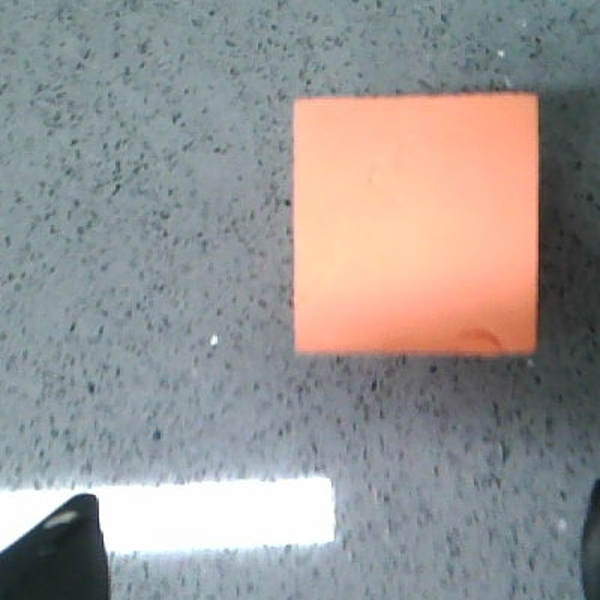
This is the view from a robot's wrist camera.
Operator: Ignore everything else; how wide is the orange block at (x=416, y=186)?
(1) 6 cm
(2) 3 cm
Robot: (1)
Operator: Could you estimate how far the orange block at (x=416, y=186) is from the camera?
(1) 18 cm
(2) 32 cm
(3) 58 cm
(4) 104 cm
Robot: (1)
